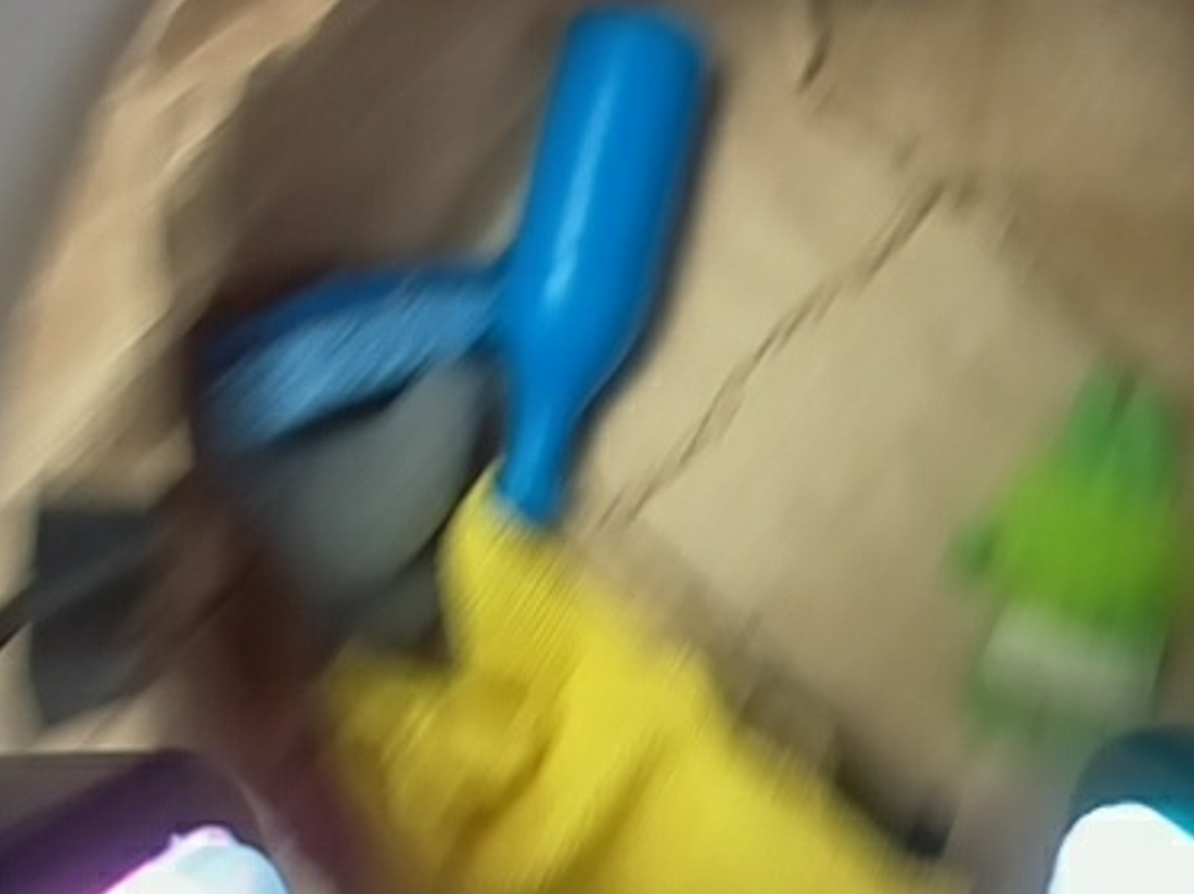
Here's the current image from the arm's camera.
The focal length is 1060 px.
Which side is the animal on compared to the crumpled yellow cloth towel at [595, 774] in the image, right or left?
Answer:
Right
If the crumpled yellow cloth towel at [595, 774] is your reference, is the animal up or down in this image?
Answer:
Up
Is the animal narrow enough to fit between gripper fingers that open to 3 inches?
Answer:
Yes
